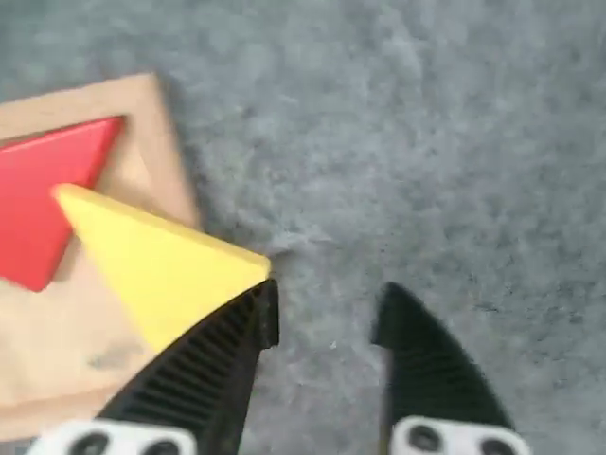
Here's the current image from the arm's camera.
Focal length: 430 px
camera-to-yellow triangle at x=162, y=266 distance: 15 cm.
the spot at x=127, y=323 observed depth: 17 cm.
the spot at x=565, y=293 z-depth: 18 cm.
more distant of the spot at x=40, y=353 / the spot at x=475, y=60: The spot at x=40, y=353.
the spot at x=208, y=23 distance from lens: 14 cm.
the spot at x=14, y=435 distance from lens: 19 cm.
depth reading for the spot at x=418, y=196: 16 cm.
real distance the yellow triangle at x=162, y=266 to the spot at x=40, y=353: 7 cm.
